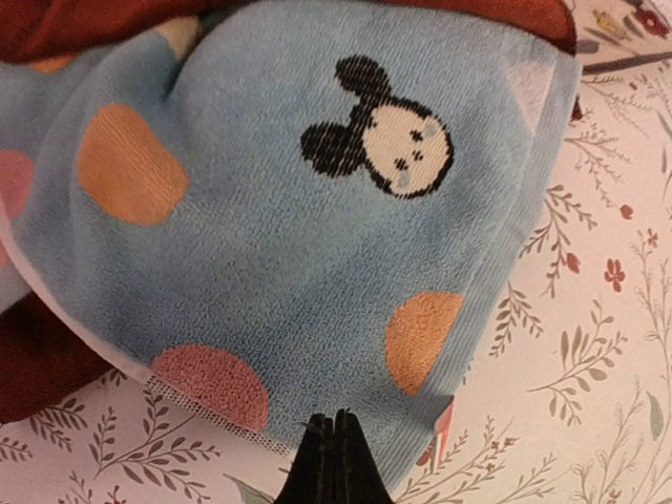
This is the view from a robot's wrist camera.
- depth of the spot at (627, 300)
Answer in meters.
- 0.141 m
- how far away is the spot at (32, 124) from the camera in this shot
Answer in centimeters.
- 12.3 cm
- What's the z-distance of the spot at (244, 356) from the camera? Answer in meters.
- 0.120 m
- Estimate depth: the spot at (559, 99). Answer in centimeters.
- 13.2 cm
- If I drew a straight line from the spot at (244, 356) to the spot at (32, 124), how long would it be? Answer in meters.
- 0.149 m
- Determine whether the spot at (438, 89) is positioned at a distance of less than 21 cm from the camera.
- yes
